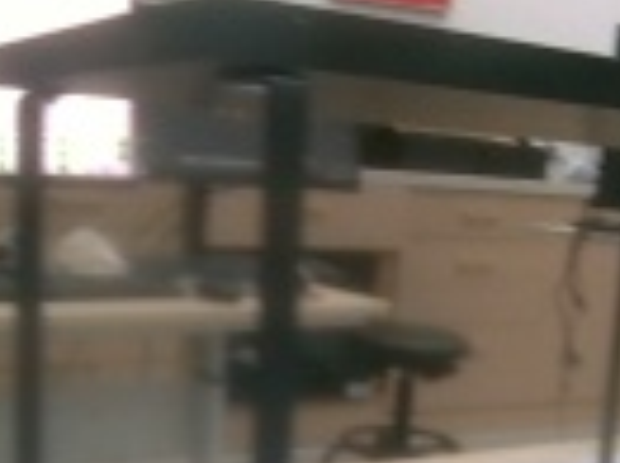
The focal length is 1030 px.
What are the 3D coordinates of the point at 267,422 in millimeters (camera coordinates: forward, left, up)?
(256, 11, -48)

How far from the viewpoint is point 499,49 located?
0.29 metres

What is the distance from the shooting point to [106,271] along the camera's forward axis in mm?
374

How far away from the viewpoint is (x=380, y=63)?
0.875 feet

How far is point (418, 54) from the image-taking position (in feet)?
0.89

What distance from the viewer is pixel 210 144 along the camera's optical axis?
293mm

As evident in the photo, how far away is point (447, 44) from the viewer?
276 millimetres

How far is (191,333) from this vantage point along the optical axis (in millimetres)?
314

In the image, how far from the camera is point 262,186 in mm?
255

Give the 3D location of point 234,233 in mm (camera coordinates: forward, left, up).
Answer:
(278, 20, -1)

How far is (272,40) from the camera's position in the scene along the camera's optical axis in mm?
251
